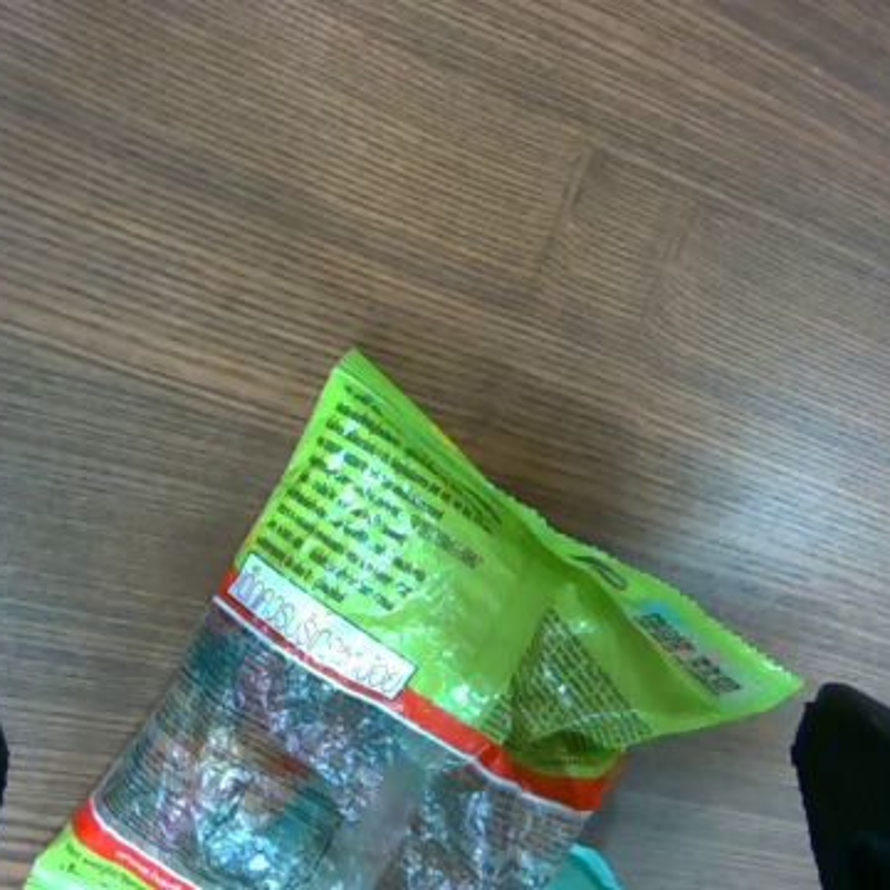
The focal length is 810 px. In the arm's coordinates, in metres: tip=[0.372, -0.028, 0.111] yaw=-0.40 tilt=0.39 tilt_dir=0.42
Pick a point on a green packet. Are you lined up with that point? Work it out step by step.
Green packet: pixel (438, 658)
Where the gripper would land: (283, 507)
Gap right in the image: about 0.032 m
Gap up in the image: about -0.033 m
Image right, in the arm's axes = (cos(yaw), sin(yaw)) = (cos(-0.40), sin(-0.40)) = (0.921, -0.389)
Image up, in the arm's axes = (-sin(yaw), cos(yaw)) = (0.389, 0.921)
Move = gap right * image right + gap up * image up = 0.032 * (0.921, -0.389) + (-0.033) * (0.389, 0.921) = (0.017, -0.043) m
Target = tip + move = (0.372, -0.028) + (0.017, -0.043) = (0.389, -0.071) m
Distance to move = sqrt(0.017^2 + (-0.043)^2) = 0.046 m
Lined up (within 0.02 m)? 0.046 >= 0.02, so no
